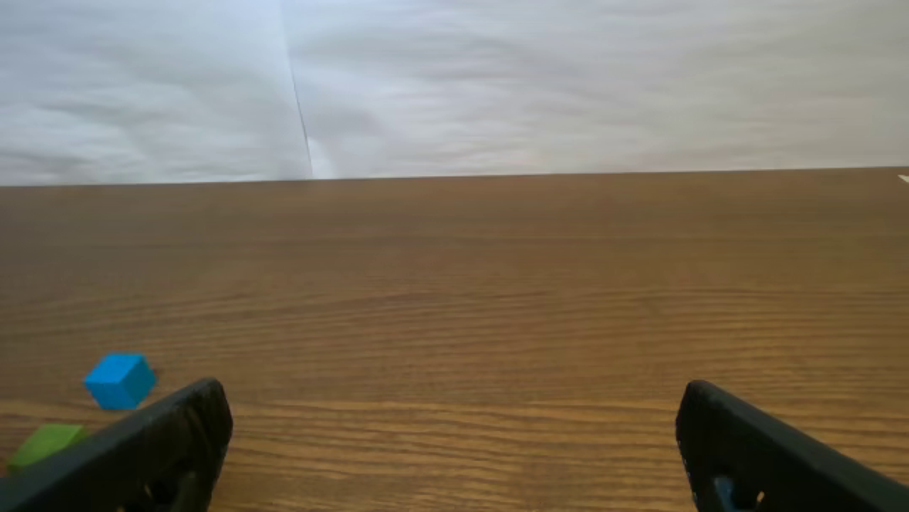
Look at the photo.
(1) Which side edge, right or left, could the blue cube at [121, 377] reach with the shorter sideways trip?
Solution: left
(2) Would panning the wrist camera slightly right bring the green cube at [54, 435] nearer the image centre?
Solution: no
